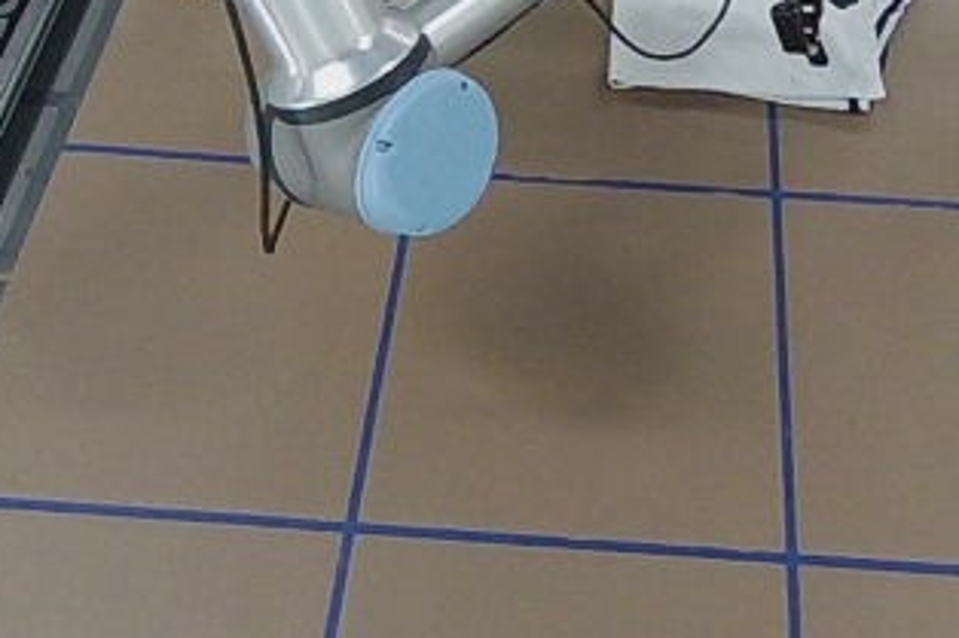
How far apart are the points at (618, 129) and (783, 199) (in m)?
0.203
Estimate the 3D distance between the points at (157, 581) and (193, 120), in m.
0.531
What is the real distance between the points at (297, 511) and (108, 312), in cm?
30.5
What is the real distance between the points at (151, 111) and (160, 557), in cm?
53.0
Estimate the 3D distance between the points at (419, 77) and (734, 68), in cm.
65.5
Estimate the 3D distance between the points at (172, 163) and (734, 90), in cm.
64.5
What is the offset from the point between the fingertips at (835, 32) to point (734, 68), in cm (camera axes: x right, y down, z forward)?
-9.6, 2.8, 9.4
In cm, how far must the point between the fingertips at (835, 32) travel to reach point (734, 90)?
13.9
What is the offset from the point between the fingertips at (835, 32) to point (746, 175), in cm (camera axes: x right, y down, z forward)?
-9.3, 15.6, 2.4
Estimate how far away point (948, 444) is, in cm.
107.2
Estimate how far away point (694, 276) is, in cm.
118.0
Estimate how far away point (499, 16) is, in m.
0.997
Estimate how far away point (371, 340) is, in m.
1.132
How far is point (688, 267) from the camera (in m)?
1.185
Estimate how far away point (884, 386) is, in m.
1.109
